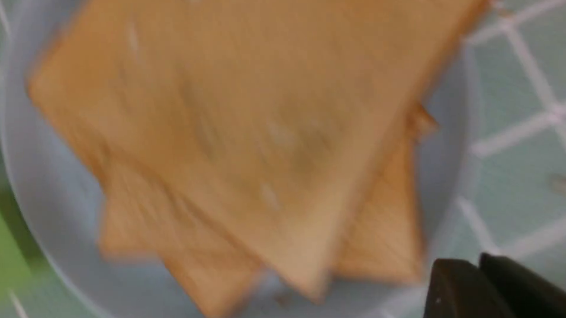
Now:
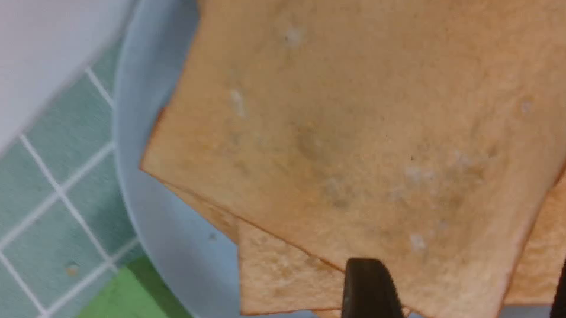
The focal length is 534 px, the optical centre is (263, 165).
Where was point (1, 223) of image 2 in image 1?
out of view
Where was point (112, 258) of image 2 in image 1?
out of view
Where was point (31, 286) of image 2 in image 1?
out of view
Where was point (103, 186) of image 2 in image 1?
out of view
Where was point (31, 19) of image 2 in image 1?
out of view
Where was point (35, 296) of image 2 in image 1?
out of view
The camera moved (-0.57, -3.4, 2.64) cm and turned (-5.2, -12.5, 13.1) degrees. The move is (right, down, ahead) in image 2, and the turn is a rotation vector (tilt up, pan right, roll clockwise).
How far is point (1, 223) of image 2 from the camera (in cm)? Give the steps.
Same point in image 1: out of view, so can't triangulate
Estimated depth ≈ 26.6 cm
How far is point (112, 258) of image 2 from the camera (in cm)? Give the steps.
Same point in image 1: out of view, so can't triangulate
Estimated depth ≈ 24.8 cm
